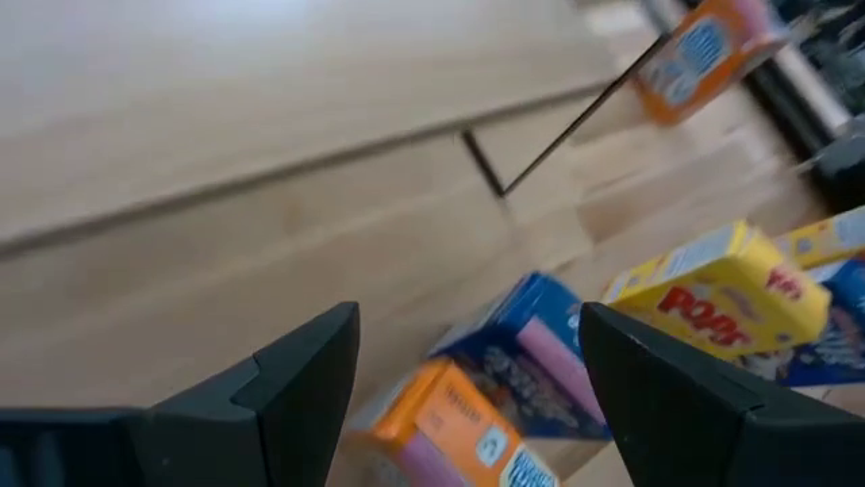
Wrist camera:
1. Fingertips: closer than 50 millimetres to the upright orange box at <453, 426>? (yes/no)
no
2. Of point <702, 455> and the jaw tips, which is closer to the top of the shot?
the jaw tips
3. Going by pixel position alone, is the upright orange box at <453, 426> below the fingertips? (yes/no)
yes
